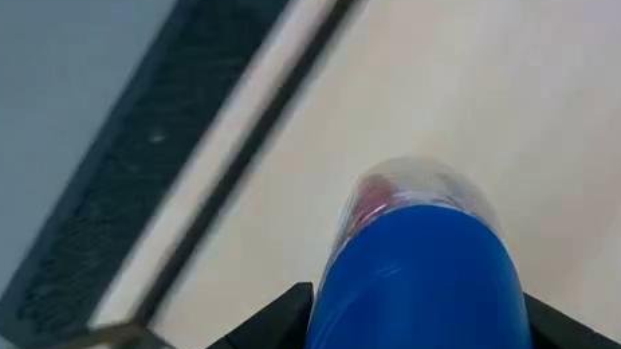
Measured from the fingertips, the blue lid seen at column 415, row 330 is 4cm away.
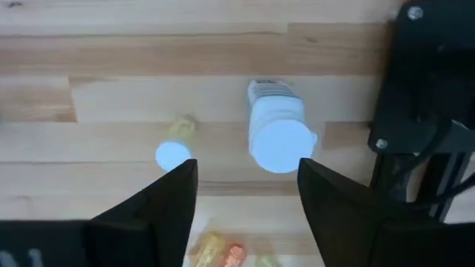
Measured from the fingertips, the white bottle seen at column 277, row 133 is 5cm away.
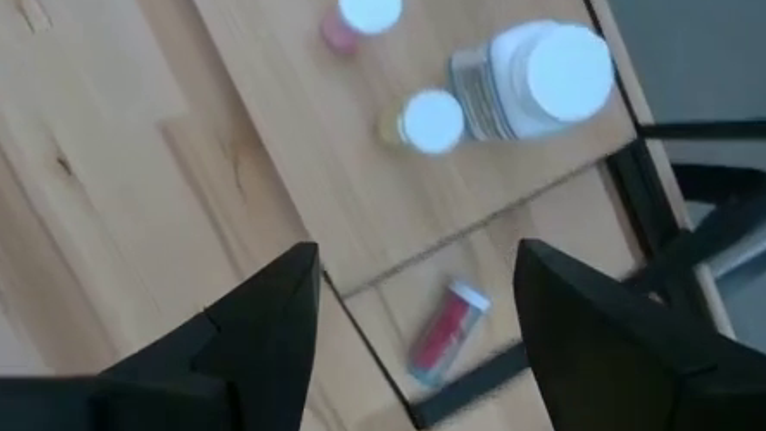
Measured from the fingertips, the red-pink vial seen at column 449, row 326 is 25cm away.
